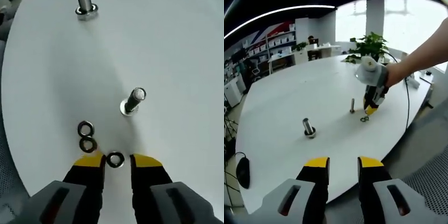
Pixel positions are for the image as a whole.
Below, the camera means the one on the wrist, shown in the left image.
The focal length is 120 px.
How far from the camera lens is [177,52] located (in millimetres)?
136

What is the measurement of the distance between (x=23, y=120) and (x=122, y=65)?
6.00 inches

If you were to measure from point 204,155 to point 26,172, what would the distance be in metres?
0.252

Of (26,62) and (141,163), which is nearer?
(141,163)

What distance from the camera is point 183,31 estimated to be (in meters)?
0.141

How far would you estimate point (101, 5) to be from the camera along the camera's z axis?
153 mm

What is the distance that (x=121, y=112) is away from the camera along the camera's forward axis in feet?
0.426

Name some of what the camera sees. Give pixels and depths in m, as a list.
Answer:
- white worktop (196, 51): 0.136 m

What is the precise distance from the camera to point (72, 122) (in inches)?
5.17

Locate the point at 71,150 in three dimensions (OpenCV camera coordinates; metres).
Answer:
(-0.046, 0.044, 0.128)

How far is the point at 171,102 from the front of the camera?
129mm

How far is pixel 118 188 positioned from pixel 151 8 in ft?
0.941

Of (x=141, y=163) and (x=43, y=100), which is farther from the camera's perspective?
(x=43, y=100)

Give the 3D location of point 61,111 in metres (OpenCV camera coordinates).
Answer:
(-0.060, 0.000, 0.133)

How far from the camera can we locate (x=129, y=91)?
133mm

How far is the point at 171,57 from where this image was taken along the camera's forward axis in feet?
0.445

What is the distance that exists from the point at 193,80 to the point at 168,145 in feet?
0.301

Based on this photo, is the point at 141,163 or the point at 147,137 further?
the point at 147,137
